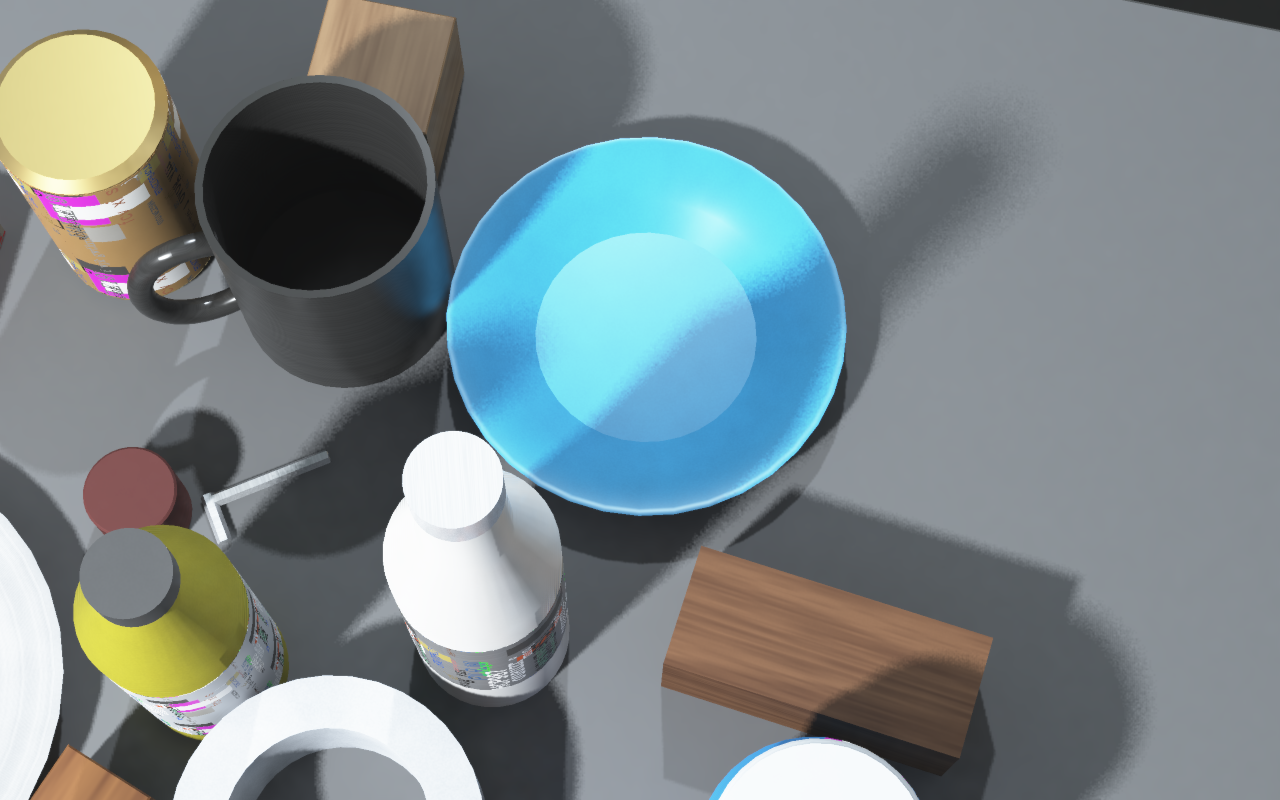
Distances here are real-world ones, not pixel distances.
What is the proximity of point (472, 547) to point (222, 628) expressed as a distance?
119 mm

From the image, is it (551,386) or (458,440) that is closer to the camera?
(458,440)

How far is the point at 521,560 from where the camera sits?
73.0 cm

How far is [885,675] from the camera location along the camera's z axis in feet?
2.747

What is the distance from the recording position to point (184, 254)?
2.744 ft

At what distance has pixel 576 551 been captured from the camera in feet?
2.954

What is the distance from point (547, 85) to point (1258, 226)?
30.5 cm

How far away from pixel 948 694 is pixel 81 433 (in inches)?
14.24

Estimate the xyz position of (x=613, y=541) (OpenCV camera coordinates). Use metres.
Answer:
(-0.011, 0.057, 0.902)

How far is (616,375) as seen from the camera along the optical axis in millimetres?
918

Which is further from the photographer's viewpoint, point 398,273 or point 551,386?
point 551,386

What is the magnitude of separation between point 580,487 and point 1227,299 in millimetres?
281

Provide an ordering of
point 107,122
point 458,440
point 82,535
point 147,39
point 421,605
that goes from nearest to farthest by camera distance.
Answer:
point 458,440, point 421,605, point 107,122, point 82,535, point 147,39

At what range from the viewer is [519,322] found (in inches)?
36.24

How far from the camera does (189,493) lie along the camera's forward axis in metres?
0.906

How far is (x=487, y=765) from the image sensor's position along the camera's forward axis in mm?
875

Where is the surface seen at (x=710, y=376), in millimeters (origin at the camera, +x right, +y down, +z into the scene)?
(29, -10, 918)
